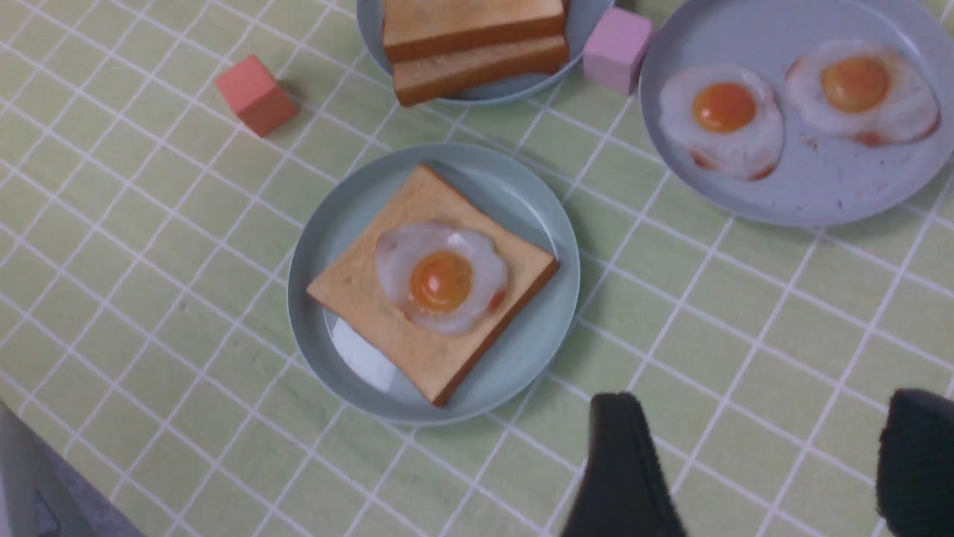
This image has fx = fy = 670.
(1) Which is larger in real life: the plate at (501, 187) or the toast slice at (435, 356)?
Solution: The plate.
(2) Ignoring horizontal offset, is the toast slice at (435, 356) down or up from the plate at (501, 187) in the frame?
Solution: Down.
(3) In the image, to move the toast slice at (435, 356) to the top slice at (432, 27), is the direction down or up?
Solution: Up.
